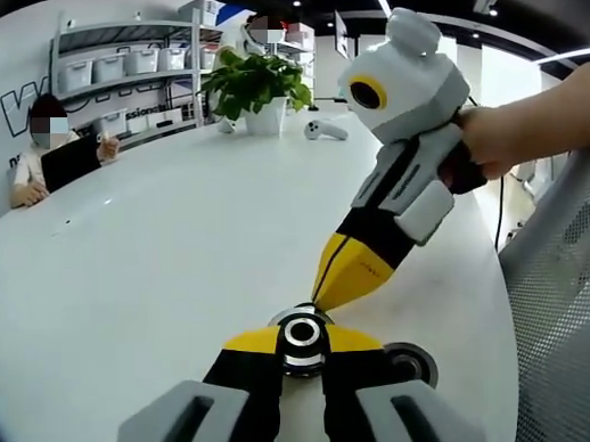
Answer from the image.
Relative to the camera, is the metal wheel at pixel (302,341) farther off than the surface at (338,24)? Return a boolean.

False

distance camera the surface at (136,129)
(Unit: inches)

73.1 inches.

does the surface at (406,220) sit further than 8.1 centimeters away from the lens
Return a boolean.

True

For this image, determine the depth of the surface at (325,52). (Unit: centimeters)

450.5 centimeters.

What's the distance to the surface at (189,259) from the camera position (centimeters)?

21.4 centimeters.

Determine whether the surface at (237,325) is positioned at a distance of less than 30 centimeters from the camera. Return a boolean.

True

